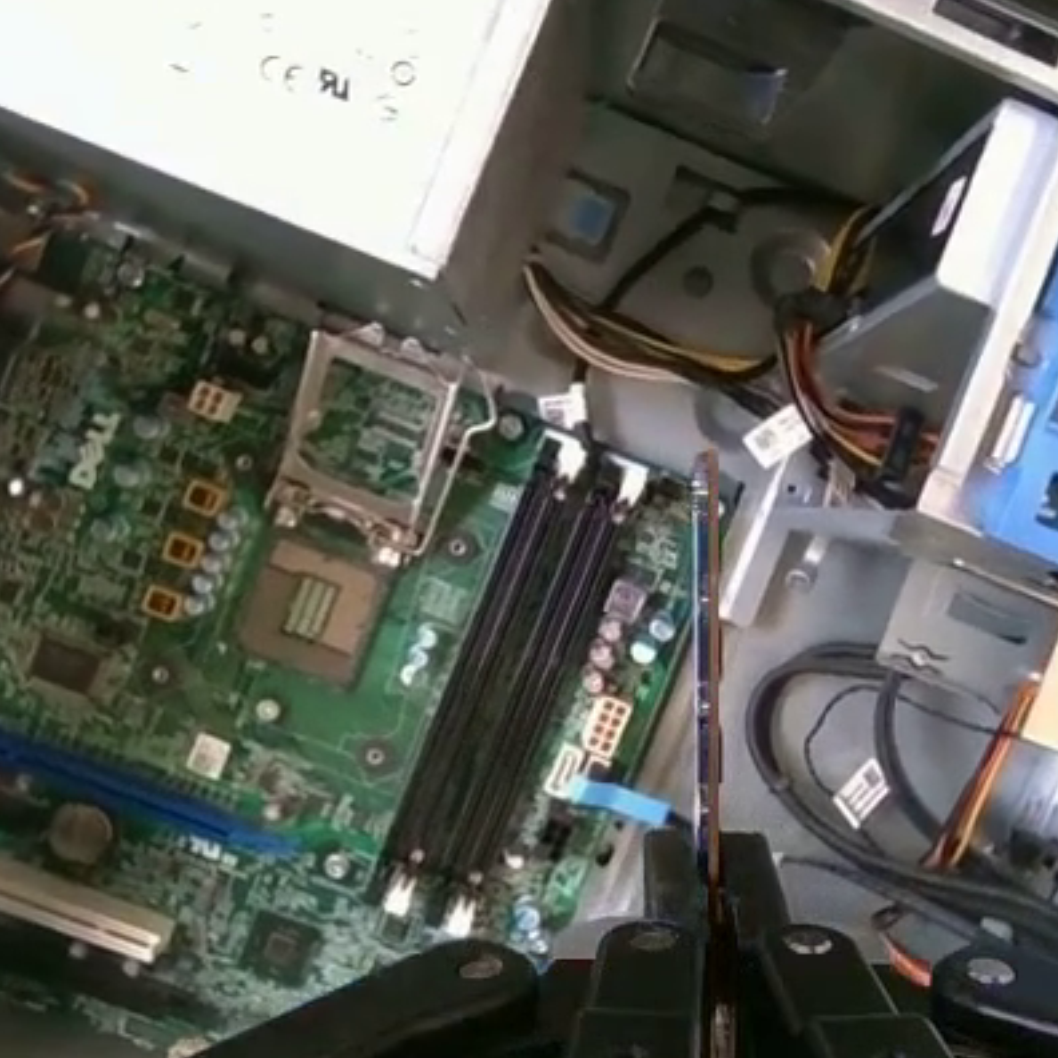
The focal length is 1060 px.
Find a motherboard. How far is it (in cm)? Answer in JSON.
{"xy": [287, 626], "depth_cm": 34.8}
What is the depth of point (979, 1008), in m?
0.102
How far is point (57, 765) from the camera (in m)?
0.340
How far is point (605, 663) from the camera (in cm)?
34.4
